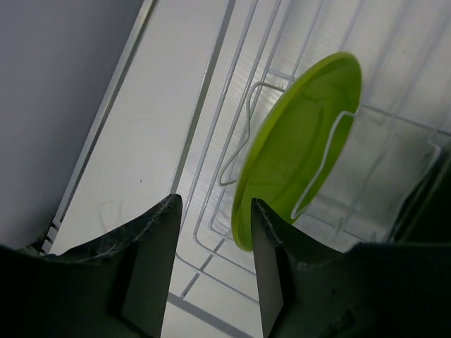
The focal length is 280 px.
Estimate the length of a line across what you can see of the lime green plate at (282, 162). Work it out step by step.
Real span ≈ 13.4 cm
Edges: (238, 245), (344, 53)
Span in pixels = √((344 - 238)² + (245 - 53)²) = 219 px
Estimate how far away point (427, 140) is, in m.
0.235
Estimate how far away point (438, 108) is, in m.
0.227
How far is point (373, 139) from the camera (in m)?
0.248
